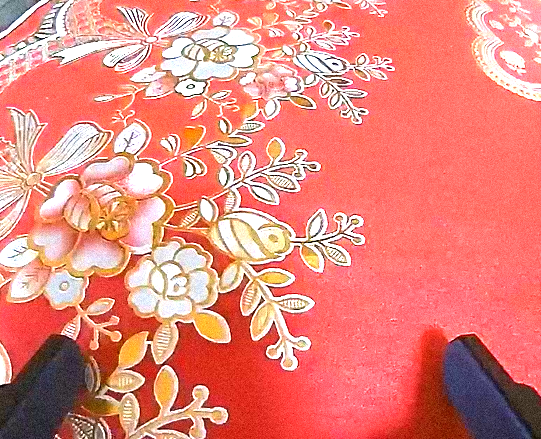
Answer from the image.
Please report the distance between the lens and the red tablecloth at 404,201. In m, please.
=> The camera is separated from the red tablecloth at 404,201 by 0.147m.
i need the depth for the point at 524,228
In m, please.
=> From the lens, the point at 524,228 is about 0.141m away.
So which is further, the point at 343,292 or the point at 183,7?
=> Depth comparison of the point at 343,292 and the point at 183,7: the farther is the point at 183,7.
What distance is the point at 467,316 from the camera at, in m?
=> The camera depth at the point at 467,316 is 0.121m.
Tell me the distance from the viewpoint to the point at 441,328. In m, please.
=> The distance from the camera to the point at 441,328 comes out to 0.119m.
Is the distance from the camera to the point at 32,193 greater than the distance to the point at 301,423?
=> Yes
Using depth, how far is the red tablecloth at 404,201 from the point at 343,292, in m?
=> The segment joining the red tablecloth at 404,201 and the point at 343,292 has a length of 0.043m.
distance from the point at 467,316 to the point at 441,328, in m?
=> Measured point to point, the point at 467,316 and the point at 441,328 are 0.010m apart.
